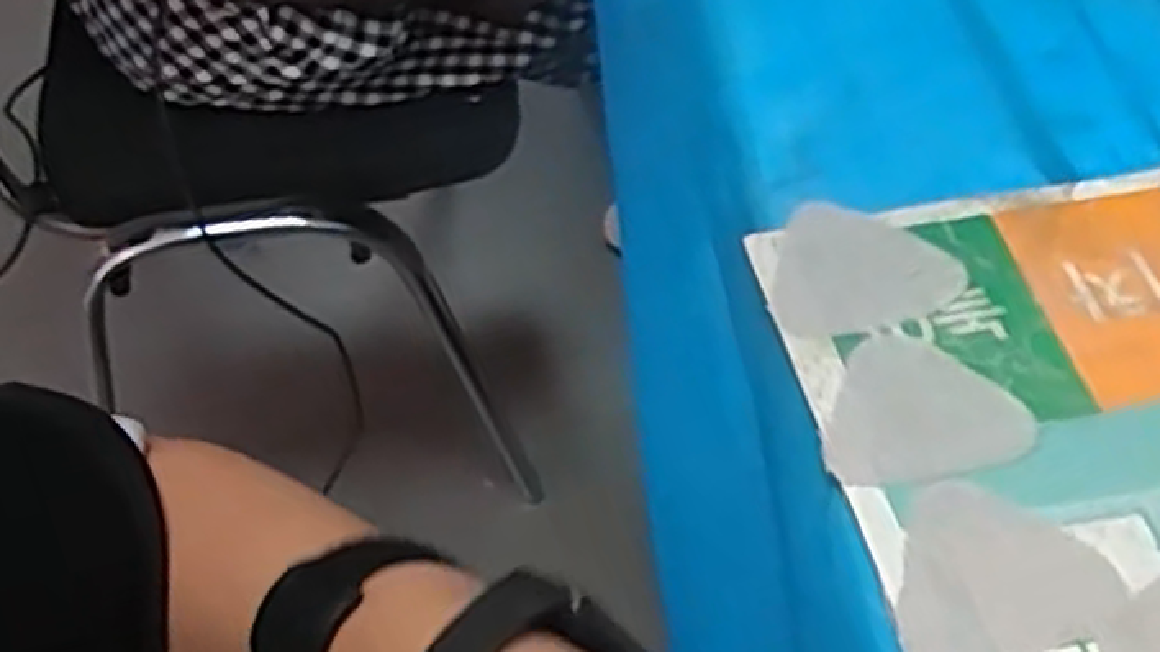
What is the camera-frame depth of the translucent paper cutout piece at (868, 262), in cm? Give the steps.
Edges: (774, 274), (967, 274)
Real size across the line of sight ~ 6.6 cm
Size in the image = 967 - 774 = 193 px
Focal length ~ 1230 px
Distance = focal length * real size / size in the image = 1230 * 6.6 / 193 = 42.1 cm
